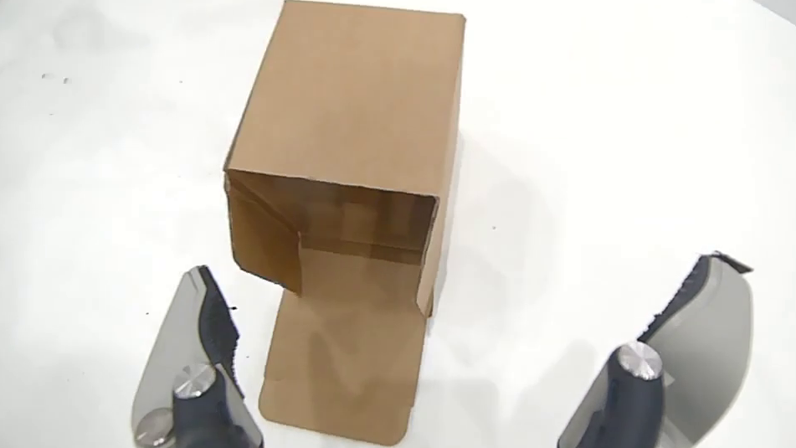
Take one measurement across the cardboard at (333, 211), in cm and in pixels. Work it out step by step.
Real size: about 19.8 cm
Opposite edges: (306, 428), (359, 7)
Apparent size = sqrt((359 - 306)^2 + (428 - 7)^2) = 424 px
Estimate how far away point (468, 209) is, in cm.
22.9
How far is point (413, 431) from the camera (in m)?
0.20
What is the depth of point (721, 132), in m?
0.23
